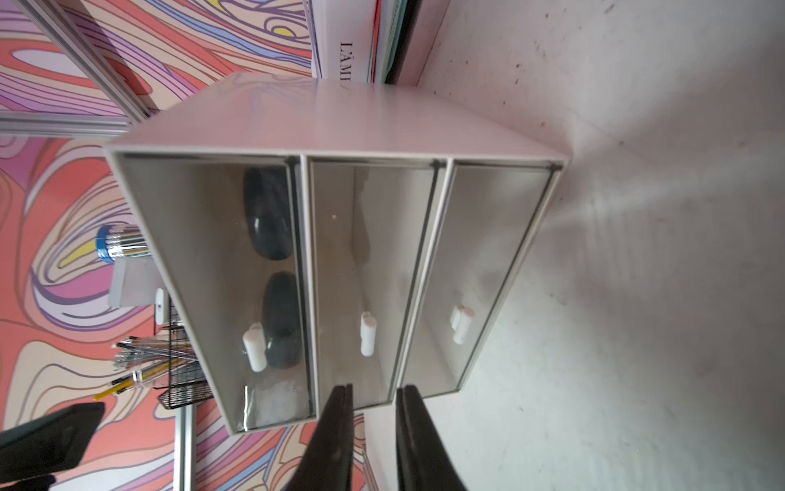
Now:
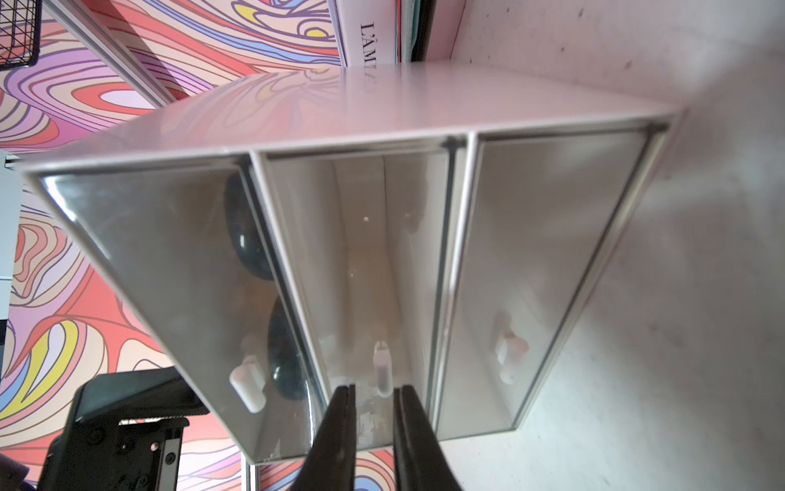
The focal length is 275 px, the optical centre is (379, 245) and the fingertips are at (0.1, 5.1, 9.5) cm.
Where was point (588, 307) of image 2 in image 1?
[513, 287]
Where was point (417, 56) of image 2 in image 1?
[390, 80]
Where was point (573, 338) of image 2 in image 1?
[503, 311]
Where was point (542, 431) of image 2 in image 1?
[479, 386]
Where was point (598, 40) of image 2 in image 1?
[526, 103]
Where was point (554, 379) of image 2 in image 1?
[488, 343]
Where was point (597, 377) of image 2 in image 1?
[517, 336]
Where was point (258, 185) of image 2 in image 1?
[300, 182]
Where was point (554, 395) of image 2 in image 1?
[487, 354]
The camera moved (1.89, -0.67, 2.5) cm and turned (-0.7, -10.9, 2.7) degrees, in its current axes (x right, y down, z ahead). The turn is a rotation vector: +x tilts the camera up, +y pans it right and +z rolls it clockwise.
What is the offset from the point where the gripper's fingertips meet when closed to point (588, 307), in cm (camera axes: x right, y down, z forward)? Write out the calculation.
Same point in image 1: (513, 287)
Lens distortion: small
With the camera's turn undone = (513, 287) rotated by (0.7, 10.9, -2.7) degrees = (587, 280)
Disparity in y = 280 - 307 = -27 px
Pixels from centre = 280 - 245 = 35 px
Depth = (focal length * move down - pixels from centre * move ahead) / disparity = (275 * (-0.67) - 35 * 2.5) / (-27) = (-184.25 - 87.5) / (-27) = -271.75 / (-27) = 10.1 cm
Right of the camera = (x - centre x) * depth / focal length = (588 - 379) * 10.1 / 275 = 7.7 cm
Down from the camera = (y - centre y) * depth / focal length = (307 - 245) * 10.1 / 275 = 2.3 cm
From the fingertips = (right, down, depth) - fingertips = (7.7, 2.3, 10.1) - (0.1, 5.1, 9.5) = (7.6, -2.8, 0.6) cm
Between the fingers? no
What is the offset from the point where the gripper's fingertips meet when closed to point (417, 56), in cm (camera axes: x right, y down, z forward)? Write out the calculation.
Same point in image 1: (390, 80)
Lens distortion: small, but non-square pixels can throw off triangulation
Depth ≈ 19.2 cm
Right of the camera ≈ 2.6 cm
Down from the camera ≈ -12.3 cm
From the fingertips = (right, down, depth) - fingertips = (2.6, -12.3, 19.2) - (0.1, 5.1, 9.5) = (2.5, -17.4, 9.7) cm
Between the fingers? no
